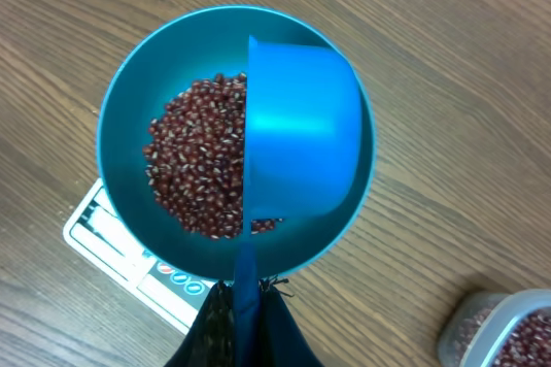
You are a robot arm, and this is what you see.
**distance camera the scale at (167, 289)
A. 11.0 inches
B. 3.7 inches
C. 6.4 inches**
A

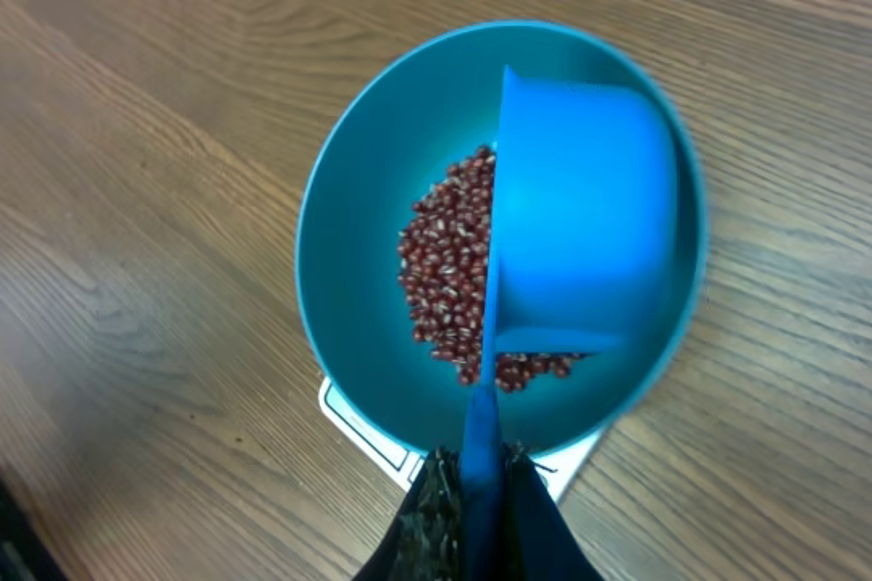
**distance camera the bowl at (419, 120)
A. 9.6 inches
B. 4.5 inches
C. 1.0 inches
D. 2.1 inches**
A

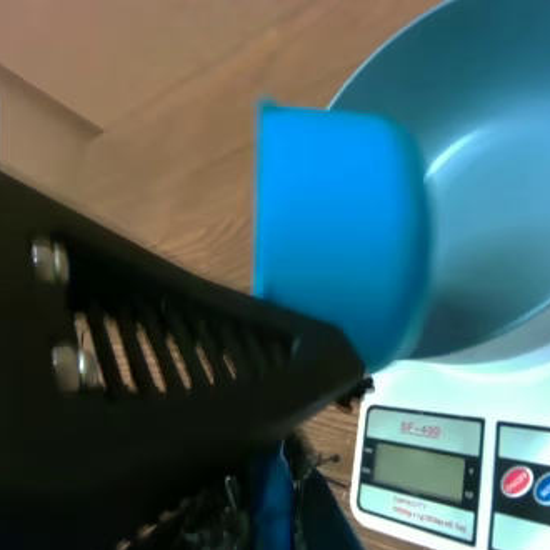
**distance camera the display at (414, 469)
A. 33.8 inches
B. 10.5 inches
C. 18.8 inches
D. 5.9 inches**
B

